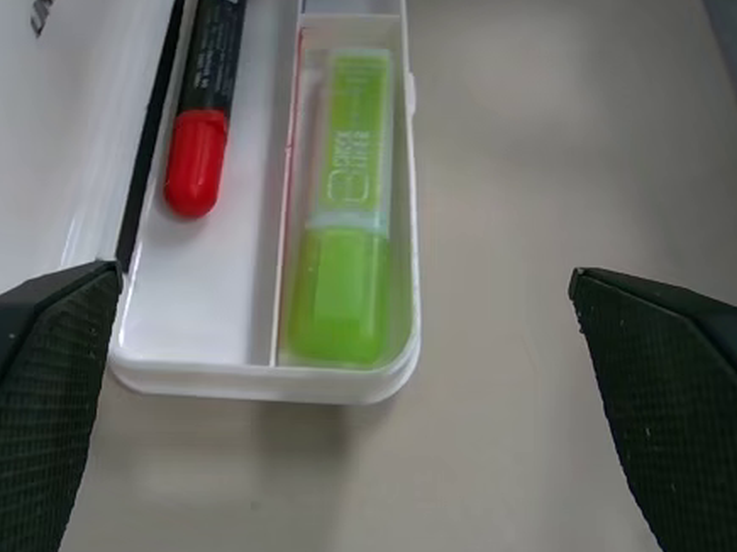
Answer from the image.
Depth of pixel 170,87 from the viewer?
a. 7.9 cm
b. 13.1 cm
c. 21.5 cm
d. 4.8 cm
c.
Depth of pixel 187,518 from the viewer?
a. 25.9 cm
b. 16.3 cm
b.
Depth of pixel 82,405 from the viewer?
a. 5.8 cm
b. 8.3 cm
b.
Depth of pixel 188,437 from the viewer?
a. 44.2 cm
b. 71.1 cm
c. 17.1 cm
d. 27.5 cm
c.
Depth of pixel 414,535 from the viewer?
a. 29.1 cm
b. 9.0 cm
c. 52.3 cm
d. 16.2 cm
d.
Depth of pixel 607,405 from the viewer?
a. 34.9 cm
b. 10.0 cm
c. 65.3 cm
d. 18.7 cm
b.
